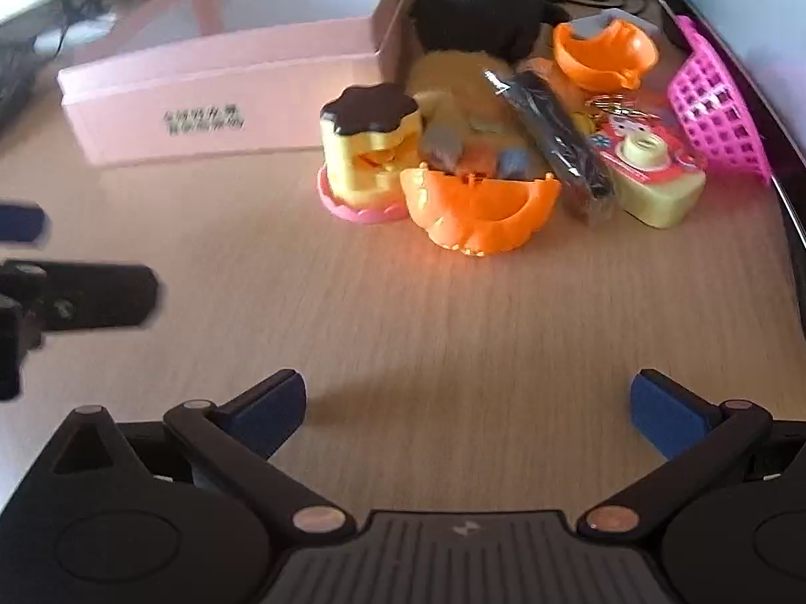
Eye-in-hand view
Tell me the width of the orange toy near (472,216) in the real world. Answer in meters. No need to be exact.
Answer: Width-wise, the orange toy near (472,216) comes in at 0.03 m.
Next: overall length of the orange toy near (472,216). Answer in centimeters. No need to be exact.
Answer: In real life, the orange toy near (472,216) is about 5 cm long.
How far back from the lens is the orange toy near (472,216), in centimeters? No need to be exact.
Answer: In camera coordinates, the orange toy near (472,216) has a depth of 18 cm.
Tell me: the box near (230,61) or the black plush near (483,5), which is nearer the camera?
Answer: Of the box near (230,61) and the black plush near (483,5), the lower depth value goes to the box.
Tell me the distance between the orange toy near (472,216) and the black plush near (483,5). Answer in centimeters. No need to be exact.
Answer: The black plush near (483,5) lies at a distance from the orange toy near (472,216) of about 14 cm.
